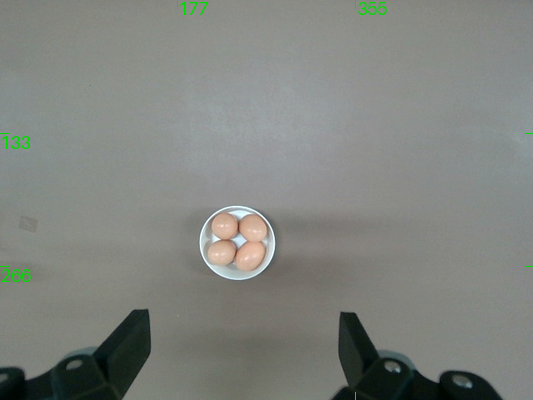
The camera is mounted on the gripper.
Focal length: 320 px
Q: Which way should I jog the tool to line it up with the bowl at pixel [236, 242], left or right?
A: left
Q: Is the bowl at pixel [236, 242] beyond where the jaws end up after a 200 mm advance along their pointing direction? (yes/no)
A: yes
